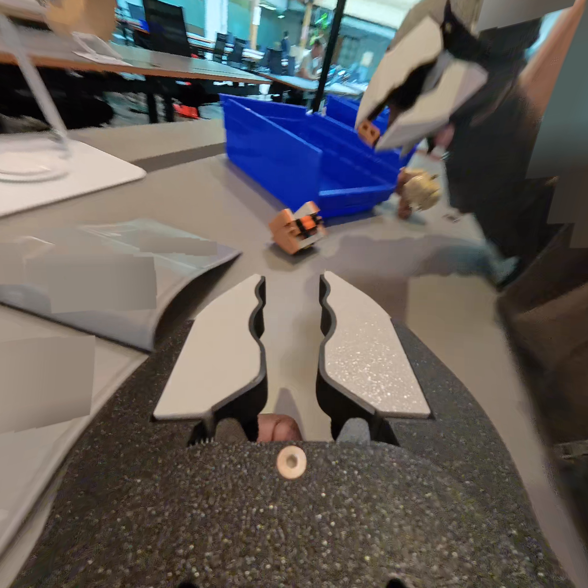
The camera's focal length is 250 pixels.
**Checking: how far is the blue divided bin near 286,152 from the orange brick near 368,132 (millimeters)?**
202mm

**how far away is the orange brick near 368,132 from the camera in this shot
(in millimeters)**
192mm

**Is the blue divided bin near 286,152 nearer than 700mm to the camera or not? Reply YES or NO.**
YES

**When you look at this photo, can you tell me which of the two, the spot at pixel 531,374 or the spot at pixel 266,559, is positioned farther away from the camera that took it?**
The spot at pixel 531,374

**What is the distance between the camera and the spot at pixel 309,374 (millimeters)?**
204mm

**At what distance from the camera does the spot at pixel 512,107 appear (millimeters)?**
250mm

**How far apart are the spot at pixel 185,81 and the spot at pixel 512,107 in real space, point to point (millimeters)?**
2716mm

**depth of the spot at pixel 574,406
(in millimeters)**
213mm

